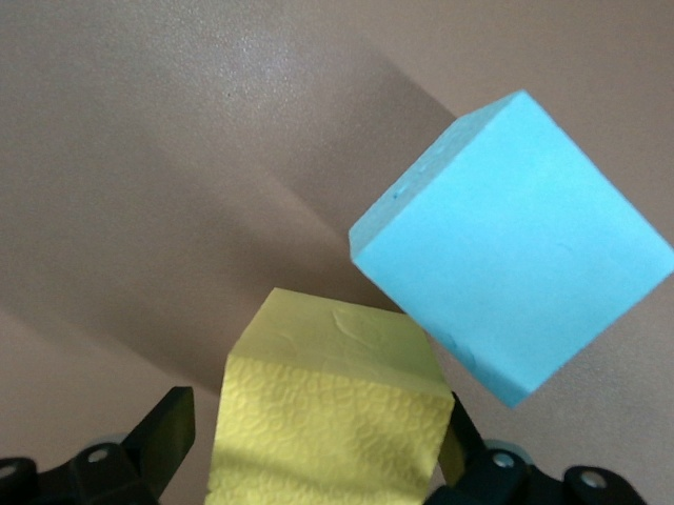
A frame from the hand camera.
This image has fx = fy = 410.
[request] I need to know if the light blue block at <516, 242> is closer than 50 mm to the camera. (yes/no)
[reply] No.
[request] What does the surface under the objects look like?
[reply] A plain, smooth beige-brown surface
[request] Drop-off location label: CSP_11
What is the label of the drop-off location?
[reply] CSP_11
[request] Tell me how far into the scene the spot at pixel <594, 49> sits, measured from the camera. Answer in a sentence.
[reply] The spot at pixel <594, 49> is at a depth of 149 mm.
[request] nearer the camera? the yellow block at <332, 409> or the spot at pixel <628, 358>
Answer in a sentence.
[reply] Of the spot at pixel <628, 358> and the yellow block at <332, 409>, the one nearer the lens is the yellow block at <332, 409>.
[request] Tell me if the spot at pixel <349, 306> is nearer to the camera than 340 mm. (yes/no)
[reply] Yes.
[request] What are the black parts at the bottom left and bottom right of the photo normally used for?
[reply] They are gripper fingers, normally used for grasping and holding things.
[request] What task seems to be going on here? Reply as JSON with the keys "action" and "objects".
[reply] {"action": "handling blocks with a gripper", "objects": ["yellow block", "light blue block"]}
